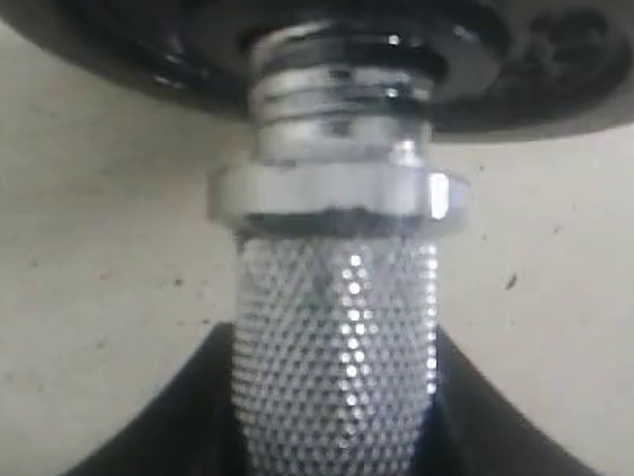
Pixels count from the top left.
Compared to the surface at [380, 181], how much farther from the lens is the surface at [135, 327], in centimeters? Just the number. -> 5.6
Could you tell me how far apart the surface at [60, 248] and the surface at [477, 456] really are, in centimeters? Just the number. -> 8.9
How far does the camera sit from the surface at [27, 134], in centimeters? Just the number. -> 13.9
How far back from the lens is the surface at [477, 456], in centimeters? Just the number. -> 8.0
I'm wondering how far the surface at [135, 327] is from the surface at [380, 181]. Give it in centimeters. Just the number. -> 7.3
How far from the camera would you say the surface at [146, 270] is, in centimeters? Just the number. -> 14.5
